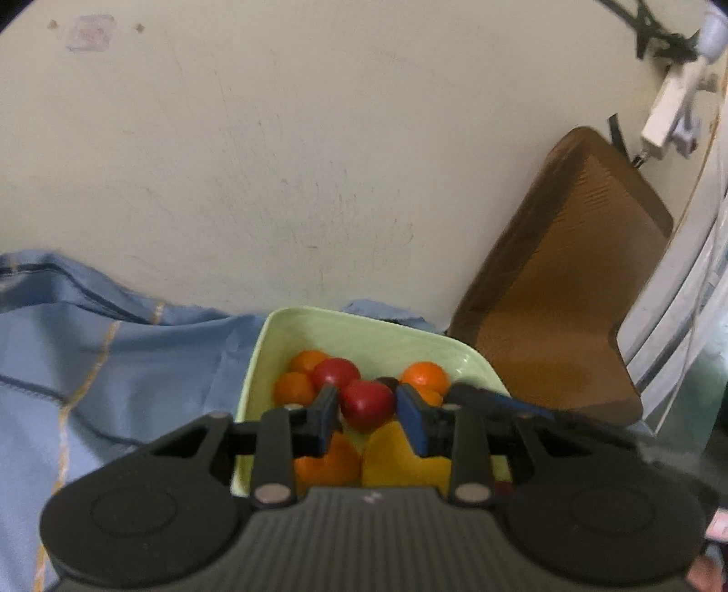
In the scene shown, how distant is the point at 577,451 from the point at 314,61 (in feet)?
0.745

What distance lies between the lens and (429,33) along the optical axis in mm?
165

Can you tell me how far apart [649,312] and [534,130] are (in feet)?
1.436

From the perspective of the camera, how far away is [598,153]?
22.7cm

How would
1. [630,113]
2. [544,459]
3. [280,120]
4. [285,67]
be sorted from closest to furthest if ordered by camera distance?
[544,459] → [285,67] → [280,120] → [630,113]

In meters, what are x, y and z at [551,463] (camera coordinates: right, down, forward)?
(0.041, 0.034, 0.064)

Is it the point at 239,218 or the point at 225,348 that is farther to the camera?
the point at 225,348

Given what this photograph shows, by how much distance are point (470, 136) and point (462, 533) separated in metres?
0.249

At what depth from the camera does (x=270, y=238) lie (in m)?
0.231

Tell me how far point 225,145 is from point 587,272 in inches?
14.62

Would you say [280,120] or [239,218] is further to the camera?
[239,218]

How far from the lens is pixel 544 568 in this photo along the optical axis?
0.123 ft

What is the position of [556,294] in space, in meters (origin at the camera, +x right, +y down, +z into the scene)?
(0.200, -0.018, 0.332)

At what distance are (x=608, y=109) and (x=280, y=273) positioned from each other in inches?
13.69

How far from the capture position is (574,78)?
0.664ft

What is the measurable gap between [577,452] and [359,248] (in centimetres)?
21.6

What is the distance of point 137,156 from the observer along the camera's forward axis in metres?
0.161

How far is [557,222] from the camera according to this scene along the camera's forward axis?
10.42 inches

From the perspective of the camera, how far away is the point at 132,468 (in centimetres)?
5.6

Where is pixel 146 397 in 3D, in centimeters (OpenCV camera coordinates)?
(-14.3, 5.4, 17.5)

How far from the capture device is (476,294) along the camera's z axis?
0.305 metres

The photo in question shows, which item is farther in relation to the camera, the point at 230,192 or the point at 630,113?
the point at 630,113

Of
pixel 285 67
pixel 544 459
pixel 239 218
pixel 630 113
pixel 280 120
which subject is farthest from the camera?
pixel 630 113
